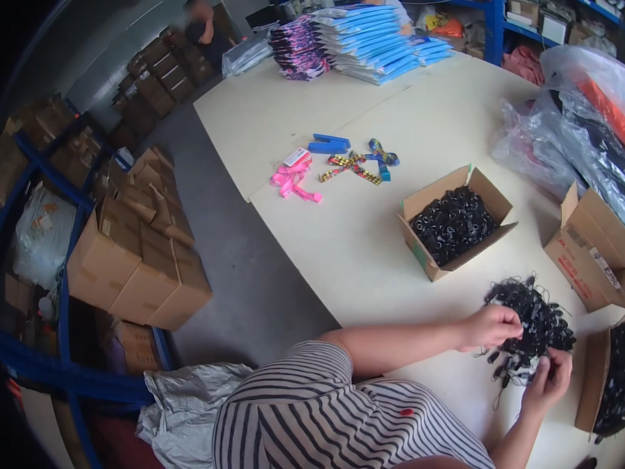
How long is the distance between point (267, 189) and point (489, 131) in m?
0.665

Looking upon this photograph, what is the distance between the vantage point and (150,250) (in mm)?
1207

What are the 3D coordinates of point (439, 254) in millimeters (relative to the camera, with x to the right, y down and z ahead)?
(198, 32, 338)

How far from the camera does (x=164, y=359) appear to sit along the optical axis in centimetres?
121.9

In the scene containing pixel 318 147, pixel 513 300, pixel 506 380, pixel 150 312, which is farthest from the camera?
pixel 150 312

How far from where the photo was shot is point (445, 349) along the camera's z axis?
0.959 feet

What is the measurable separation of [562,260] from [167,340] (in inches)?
80.58

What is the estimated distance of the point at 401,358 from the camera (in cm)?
32.0

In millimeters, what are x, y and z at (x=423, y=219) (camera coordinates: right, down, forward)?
(183, -25, 369)

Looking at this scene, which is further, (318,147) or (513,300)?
(318,147)

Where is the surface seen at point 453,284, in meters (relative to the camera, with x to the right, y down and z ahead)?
(0.259, 0.095, 0.387)

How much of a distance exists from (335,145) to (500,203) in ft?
1.482

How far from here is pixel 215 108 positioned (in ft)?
3.621

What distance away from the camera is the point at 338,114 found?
722mm

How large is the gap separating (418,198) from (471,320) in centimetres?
22.3

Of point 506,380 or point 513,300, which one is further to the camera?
point 513,300

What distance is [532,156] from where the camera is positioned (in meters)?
0.371

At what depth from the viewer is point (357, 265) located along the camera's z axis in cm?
47.5

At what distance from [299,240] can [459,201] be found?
35.3cm

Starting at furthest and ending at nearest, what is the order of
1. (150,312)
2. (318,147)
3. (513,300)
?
(150,312), (318,147), (513,300)

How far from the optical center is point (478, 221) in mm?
324

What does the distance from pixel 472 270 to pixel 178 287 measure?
4.716 feet

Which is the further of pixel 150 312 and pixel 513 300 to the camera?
pixel 150 312
